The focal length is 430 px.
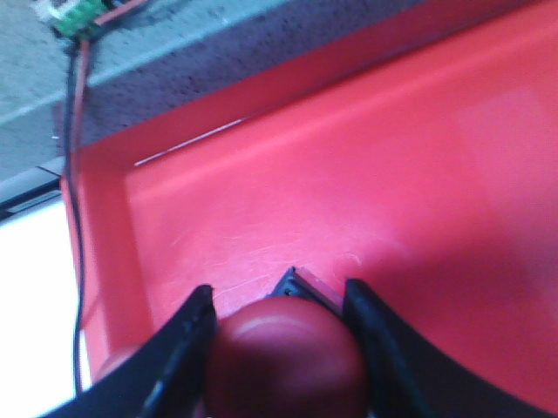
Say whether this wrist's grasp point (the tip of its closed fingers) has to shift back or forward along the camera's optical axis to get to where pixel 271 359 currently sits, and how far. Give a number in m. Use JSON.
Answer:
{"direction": "back", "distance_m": 0.028}

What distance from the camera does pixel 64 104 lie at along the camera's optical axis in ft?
0.613

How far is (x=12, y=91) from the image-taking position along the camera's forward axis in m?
0.191

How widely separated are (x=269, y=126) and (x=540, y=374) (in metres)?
0.185

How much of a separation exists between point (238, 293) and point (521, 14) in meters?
0.219

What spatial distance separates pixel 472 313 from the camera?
0.677 ft

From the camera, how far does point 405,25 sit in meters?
0.221

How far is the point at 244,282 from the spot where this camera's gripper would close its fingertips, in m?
0.121

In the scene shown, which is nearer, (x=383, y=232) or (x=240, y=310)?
(x=240, y=310)

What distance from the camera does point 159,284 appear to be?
246mm

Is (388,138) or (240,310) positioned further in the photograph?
(388,138)

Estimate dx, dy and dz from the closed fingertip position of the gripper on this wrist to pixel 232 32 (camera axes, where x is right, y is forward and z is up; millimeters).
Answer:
(-21, 60, 101)

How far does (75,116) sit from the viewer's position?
0.186 metres

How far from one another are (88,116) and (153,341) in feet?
0.474

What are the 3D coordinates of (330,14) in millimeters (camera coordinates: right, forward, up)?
(21, 183, 79)

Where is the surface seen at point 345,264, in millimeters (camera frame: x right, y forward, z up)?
(34, 226, -34)

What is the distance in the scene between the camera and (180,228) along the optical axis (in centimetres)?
25.4

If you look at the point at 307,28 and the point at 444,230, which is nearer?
the point at 307,28

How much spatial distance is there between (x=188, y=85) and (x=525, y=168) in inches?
6.78

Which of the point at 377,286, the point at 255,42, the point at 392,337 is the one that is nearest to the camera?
the point at 392,337

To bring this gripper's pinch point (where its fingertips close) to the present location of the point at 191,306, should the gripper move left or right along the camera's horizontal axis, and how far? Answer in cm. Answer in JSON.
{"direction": "left", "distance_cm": 2.2}

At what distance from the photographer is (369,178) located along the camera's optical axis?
23.6cm

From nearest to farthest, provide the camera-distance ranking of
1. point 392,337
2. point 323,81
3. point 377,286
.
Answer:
point 392,337 → point 377,286 → point 323,81

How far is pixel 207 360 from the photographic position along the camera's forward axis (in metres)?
0.097

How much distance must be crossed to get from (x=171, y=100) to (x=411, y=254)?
0.469 feet

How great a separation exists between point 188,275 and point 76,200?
0.075 m

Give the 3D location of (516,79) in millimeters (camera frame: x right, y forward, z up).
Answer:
(126, 232, 65)
